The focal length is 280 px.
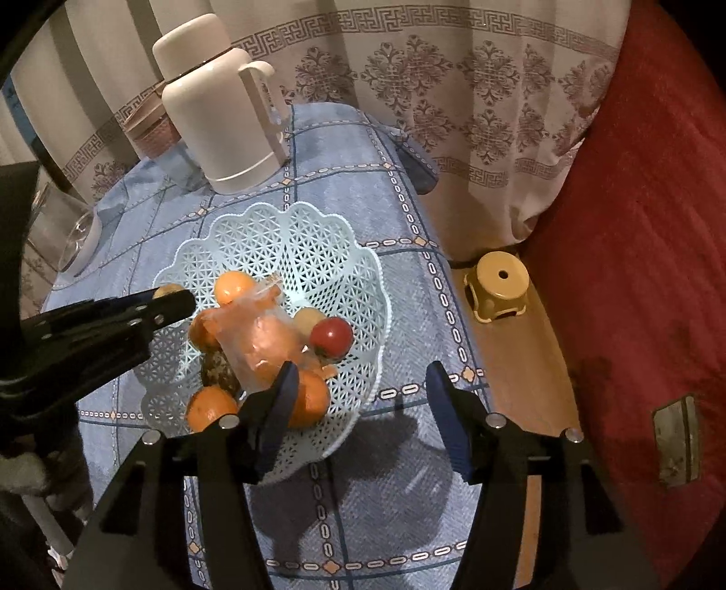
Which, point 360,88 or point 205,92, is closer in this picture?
point 205,92

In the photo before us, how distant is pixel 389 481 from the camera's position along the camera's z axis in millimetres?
162

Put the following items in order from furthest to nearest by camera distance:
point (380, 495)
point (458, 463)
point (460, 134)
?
point (460, 134)
point (380, 495)
point (458, 463)

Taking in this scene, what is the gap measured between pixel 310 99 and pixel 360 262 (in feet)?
1.499

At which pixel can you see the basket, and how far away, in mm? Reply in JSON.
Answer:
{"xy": [317, 245], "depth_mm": 227}

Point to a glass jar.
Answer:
(63, 231)

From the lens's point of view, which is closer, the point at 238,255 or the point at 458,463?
the point at 458,463

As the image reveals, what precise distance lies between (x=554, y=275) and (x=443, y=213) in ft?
1.547

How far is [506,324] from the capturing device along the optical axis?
903mm

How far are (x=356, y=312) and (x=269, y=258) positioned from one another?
0.339ft

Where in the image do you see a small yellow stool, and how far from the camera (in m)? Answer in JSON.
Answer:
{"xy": [497, 285], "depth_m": 0.844}

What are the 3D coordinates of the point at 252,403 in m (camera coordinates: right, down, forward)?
(-0.038, 0.038, 0.089)

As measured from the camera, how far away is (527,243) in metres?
0.916

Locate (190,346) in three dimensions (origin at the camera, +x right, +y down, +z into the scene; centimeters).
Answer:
(-15.7, 4.6, 22.1)

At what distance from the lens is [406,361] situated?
20.1 cm

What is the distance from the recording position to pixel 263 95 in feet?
0.826

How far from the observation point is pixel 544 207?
2.341ft

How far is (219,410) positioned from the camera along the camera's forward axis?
0.520 feet

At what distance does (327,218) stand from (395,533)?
0.240 metres

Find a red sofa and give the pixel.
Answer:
(635, 226)

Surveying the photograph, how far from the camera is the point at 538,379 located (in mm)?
788
